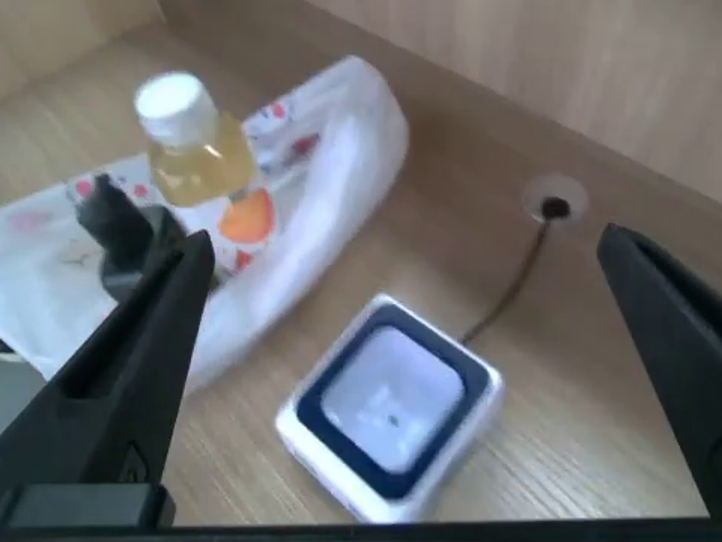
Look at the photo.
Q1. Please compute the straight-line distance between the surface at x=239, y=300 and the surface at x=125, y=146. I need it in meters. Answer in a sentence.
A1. The surface at x=239, y=300 and the surface at x=125, y=146 sit about 0.319 m from each other.

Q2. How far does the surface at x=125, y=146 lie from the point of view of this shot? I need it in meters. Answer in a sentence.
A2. The surface at x=125, y=146 lies at roughly 0.531 m from the camera.

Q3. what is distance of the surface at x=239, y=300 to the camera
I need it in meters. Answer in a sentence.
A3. In camera coordinates, the surface at x=239, y=300 has a depth of 0.315 m.

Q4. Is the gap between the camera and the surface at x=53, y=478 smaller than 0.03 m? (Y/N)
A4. N

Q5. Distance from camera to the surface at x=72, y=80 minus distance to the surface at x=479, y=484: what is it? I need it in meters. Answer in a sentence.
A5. The camera's distance to the surface at x=72, y=80 is greater than its distance to the surface at x=479, y=484 by 0.319 m.

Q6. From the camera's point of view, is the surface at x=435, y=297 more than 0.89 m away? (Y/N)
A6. N

